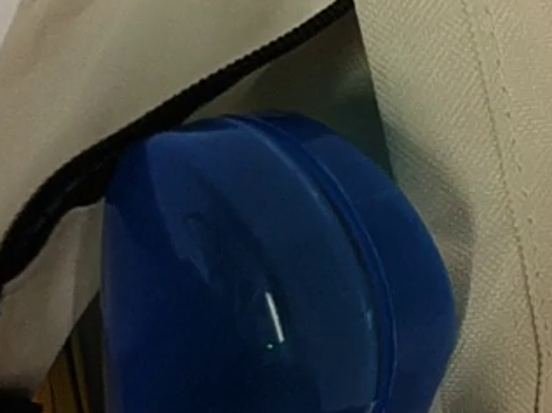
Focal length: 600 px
Q1. Is it more than 20 cm from the camera to the blue case at pixel (256,326)? (Y/N)
A1. N

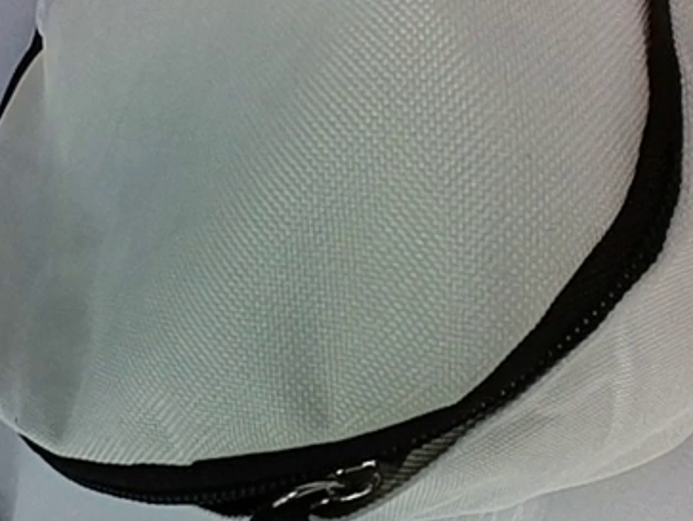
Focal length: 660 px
Q2. Is it more than 9 cm from the camera to the spot at (608,497)? (Y/N)
A2. Y

